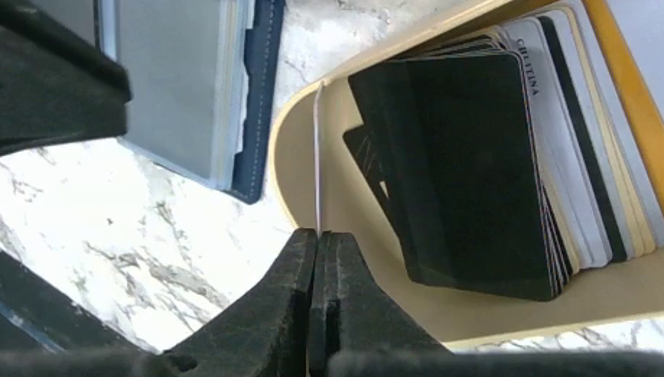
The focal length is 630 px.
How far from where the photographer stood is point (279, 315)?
3.64 inches

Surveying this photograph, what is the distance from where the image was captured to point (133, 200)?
33.6 centimetres

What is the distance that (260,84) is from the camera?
9.92 inches

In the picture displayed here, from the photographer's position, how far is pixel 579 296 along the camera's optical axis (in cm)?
19.7

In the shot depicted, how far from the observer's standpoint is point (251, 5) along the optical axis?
23.4 centimetres

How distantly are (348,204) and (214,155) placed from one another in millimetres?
67

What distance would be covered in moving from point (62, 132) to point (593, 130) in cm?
16.0

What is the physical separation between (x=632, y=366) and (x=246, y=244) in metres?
0.28

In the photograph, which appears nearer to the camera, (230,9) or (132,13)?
(230,9)

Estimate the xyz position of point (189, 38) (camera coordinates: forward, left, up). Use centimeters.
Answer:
(24.9, 5.7, 6.0)

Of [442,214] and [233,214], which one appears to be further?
[233,214]

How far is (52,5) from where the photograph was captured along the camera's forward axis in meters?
0.28

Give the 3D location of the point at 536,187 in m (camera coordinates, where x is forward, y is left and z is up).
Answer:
(0.186, -0.061, 0.000)

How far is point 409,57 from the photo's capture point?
0.19 meters

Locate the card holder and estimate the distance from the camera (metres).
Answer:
[169, 44], 0.256 metres

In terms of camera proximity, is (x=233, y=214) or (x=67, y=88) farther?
(x=233, y=214)

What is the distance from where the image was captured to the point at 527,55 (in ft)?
0.61
